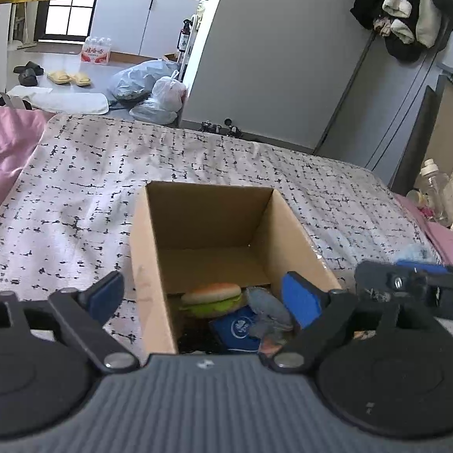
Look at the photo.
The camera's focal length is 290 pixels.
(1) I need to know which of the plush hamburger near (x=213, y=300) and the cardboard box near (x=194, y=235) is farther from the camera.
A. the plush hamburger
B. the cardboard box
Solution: B
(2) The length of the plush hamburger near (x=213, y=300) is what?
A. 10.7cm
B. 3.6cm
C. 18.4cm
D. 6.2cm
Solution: D
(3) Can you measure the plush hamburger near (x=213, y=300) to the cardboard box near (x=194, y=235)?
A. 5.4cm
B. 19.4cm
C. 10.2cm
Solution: C
